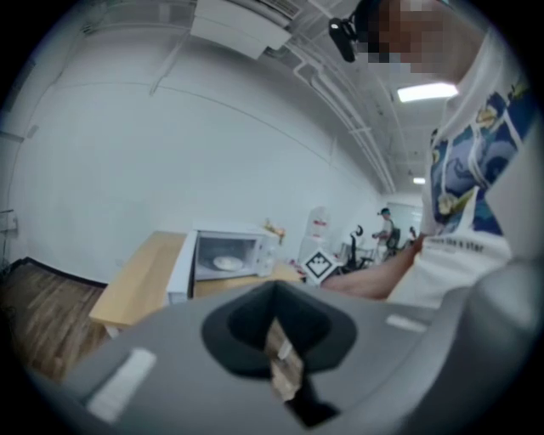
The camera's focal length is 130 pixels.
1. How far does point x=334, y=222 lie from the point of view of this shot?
About 2.38 m.
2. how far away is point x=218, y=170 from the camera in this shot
About 1.14 m.
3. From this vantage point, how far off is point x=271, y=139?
About 1.40 m.
